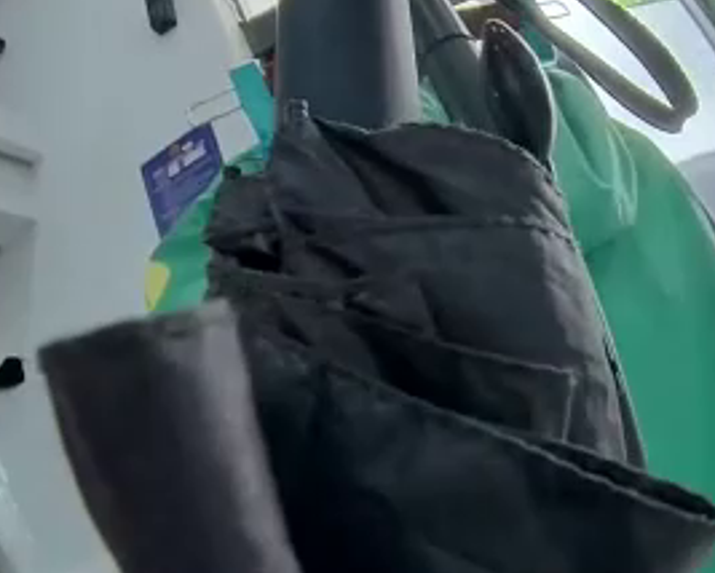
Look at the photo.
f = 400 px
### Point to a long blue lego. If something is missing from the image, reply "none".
none

